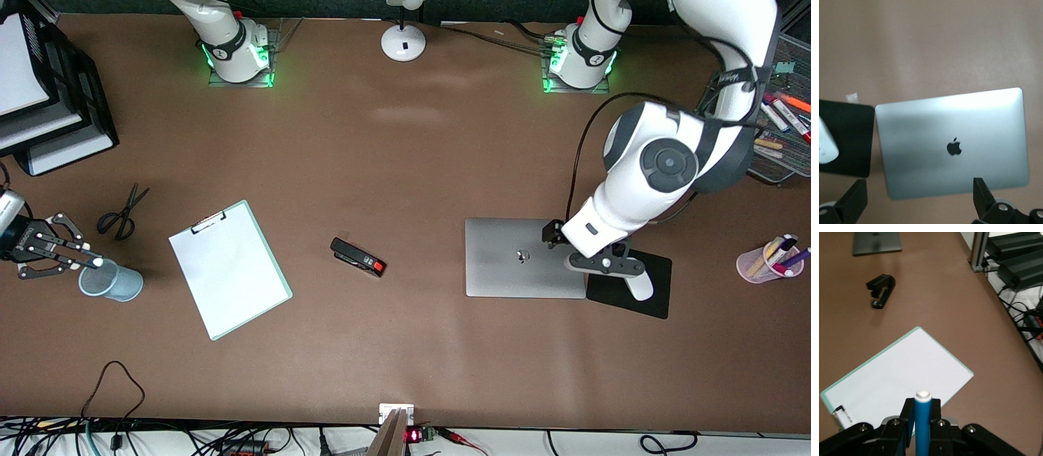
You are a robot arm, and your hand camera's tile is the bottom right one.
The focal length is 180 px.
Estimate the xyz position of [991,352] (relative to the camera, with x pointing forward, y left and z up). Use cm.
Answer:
(49.4, -16.7, -2.3)

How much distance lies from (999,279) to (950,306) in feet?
0.834

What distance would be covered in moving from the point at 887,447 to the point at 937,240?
0.938 metres

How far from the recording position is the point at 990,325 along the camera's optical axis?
21.60 inches

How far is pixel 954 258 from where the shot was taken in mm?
762

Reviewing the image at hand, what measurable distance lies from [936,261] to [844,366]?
0.547 m

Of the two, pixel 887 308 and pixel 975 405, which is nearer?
pixel 975 405

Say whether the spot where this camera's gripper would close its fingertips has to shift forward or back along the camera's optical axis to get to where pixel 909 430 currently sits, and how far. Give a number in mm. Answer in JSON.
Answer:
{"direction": "back", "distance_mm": 31}

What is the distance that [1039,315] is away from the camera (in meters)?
0.494

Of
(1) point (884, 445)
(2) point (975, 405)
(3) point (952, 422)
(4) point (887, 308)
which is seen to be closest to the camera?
(1) point (884, 445)

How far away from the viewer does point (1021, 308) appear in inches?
23.29

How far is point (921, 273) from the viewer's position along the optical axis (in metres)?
0.702

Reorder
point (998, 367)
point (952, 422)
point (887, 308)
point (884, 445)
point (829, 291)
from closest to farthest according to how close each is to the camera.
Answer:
point (884, 445)
point (952, 422)
point (998, 367)
point (887, 308)
point (829, 291)

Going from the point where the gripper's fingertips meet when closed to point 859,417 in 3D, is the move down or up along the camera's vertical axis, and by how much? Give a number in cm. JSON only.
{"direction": "down", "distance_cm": 10.2}

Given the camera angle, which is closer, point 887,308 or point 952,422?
point 952,422

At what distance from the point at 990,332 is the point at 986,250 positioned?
454mm

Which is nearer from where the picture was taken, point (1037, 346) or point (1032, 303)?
point (1037, 346)

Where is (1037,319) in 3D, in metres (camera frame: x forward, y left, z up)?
(0.530, -0.320, 0.075)

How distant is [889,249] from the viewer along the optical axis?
0.788 metres

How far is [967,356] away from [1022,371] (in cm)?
14.5

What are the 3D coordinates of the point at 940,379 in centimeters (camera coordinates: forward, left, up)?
(44.9, -2.3, -8.8)

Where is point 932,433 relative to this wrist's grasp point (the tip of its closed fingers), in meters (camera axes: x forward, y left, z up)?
(-0.056, -0.007, 0.007)

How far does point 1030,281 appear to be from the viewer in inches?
24.42

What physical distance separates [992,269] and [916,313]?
39.0 centimetres

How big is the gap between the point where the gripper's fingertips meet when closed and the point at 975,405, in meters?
0.283

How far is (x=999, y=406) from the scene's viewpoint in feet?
1.343

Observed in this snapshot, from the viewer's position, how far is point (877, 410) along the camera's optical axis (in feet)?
1.339
